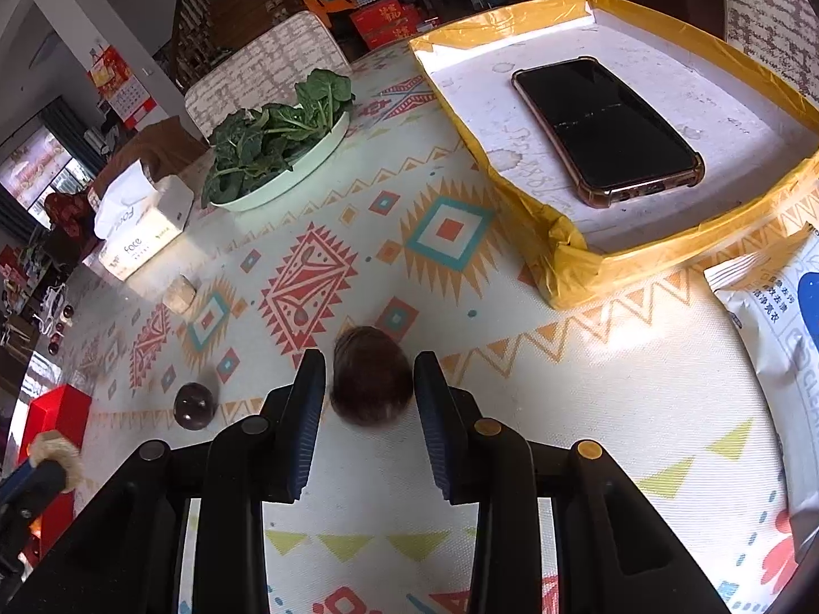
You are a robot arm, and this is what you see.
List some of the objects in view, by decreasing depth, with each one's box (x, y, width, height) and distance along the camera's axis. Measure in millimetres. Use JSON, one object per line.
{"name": "red wall calendar", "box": [87, 46, 70, 83], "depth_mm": 1777}
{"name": "red box", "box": [363, 12, 55, 38], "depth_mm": 1684}
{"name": "patterned fabric chair", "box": [185, 11, 166, 127], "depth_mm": 704}
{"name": "white tissue box", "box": [98, 175, 96, 105], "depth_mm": 372}
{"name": "white plastic packet", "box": [94, 160, 63, 79], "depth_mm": 368}
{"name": "green leafy vegetable", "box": [202, 69, 152, 138], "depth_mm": 266}
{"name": "small beige cork", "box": [163, 275, 33, 40], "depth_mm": 258}
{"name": "dark round fruit", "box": [174, 383, 42, 48], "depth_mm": 166}
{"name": "black smartphone", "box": [512, 56, 192, 152], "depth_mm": 139}

